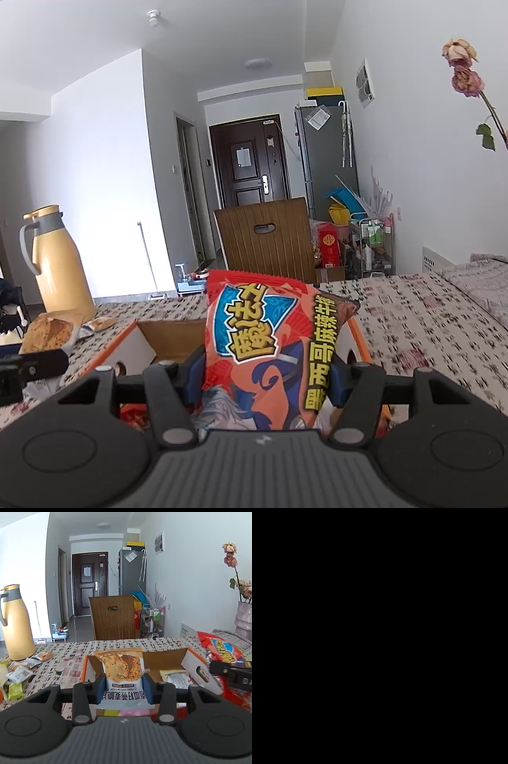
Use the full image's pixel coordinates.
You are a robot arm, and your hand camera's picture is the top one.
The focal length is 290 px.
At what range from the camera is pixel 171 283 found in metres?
2.928

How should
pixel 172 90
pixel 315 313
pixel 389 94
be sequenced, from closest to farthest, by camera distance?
pixel 315 313 → pixel 389 94 → pixel 172 90

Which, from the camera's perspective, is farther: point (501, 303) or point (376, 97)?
point (376, 97)

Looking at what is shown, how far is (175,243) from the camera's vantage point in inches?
120.32

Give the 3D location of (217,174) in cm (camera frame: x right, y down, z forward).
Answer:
(-61.2, -134.3, 478.4)

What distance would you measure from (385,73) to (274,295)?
6.422 feet

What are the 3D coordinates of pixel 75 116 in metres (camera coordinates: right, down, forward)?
(-2.015, -1.611, 2.576)

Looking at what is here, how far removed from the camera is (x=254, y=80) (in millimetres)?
3998

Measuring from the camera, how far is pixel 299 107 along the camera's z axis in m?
2.785

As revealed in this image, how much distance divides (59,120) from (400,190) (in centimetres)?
356.0

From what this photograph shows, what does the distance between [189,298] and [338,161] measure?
2641 mm

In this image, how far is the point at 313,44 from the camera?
2661mm

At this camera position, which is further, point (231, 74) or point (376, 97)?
point (231, 74)

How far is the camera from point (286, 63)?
344.9 centimetres

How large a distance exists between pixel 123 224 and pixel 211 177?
2100 millimetres

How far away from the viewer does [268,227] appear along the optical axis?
1.232 m

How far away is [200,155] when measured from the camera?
4119mm
